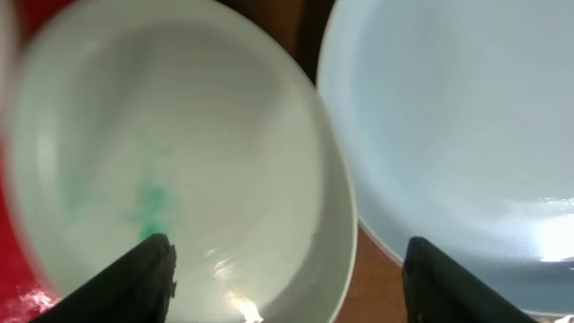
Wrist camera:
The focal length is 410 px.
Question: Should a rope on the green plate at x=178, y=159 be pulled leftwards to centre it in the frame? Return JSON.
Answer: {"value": "no"}

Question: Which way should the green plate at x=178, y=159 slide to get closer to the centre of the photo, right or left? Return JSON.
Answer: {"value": "right"}

